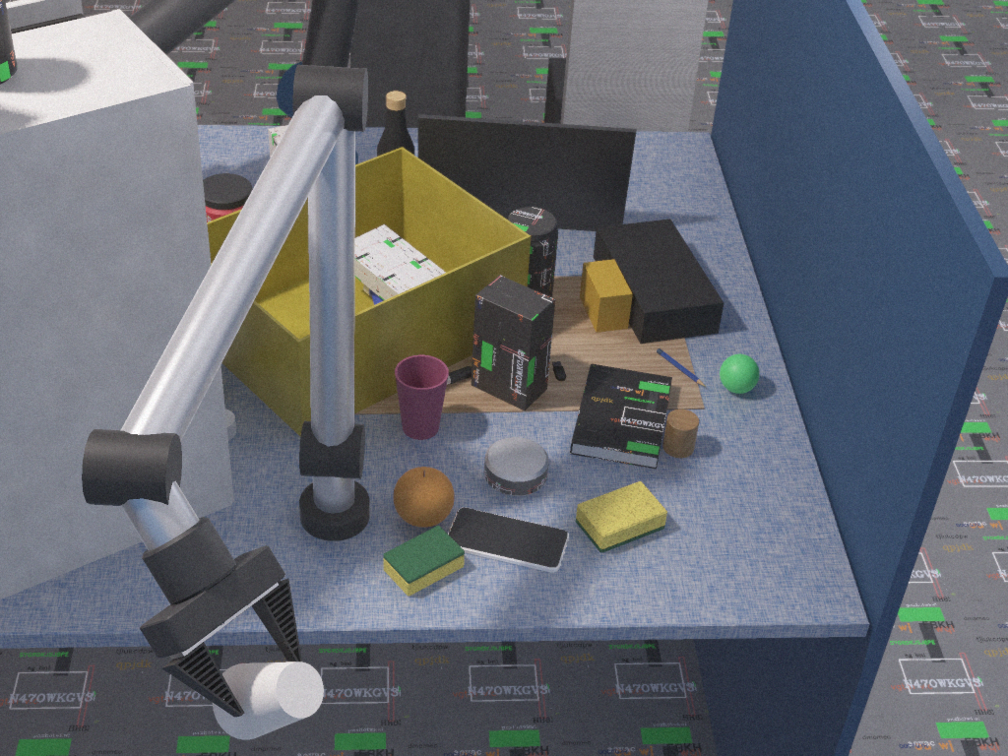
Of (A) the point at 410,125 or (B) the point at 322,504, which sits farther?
(A) the point at 410,125

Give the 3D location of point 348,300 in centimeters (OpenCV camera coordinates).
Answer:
(-17.8, -8.9, 165.5)

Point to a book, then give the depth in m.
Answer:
[621,416], 1.994 m

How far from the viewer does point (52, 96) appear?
4.710ft

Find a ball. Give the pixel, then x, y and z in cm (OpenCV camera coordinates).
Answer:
[739, 373], at (33.5, -0.6, 204.3)

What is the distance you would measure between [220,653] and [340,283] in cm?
130.7

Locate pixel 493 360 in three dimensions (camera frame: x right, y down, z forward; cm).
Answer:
(-1.4, -2.4, 200.5)

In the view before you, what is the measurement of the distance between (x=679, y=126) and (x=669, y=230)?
41.59 inches

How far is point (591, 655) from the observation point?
2.768 metres

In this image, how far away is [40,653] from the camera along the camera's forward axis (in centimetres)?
270.3

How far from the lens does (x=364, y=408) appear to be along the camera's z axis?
6.593ft

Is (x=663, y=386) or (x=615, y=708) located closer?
(x=663, y=386)

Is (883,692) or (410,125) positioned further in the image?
(410,125)

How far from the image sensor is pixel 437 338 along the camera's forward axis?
2036mm

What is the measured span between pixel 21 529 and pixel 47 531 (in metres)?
0.035

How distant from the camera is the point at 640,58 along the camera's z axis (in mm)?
3156

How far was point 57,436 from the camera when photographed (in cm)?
162.8

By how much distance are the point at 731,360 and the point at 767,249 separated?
28.9 cm

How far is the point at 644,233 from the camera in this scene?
2.272 m
